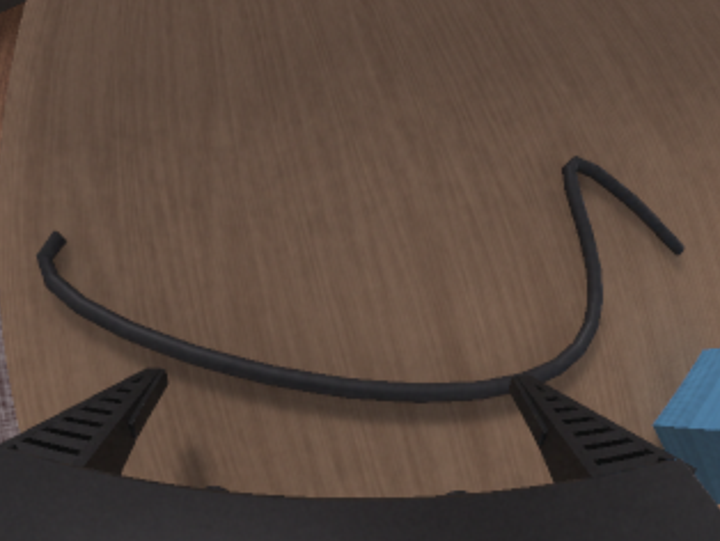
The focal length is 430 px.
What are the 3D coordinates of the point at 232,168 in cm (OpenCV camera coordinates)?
(-4.4, -3.5, 14.1)

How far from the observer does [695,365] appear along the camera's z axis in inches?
6.07

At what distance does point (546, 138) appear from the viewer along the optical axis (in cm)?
16.6

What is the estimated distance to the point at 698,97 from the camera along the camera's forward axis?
0.199 m

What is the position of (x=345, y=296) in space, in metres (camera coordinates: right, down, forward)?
(-0.005, 0.008, 0.138)

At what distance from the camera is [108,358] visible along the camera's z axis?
0.398 ft

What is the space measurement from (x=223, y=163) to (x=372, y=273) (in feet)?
0.210

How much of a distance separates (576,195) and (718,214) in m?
0.116

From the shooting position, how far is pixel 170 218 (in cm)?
13.4

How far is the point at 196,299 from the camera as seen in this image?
0.130m

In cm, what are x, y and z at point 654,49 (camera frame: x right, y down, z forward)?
(18.6, -13.8, 20.1)

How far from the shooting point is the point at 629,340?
152 mm

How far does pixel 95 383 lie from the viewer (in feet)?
0.390

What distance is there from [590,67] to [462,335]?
0.515 ft

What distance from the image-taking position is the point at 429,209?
14.9 centimetres
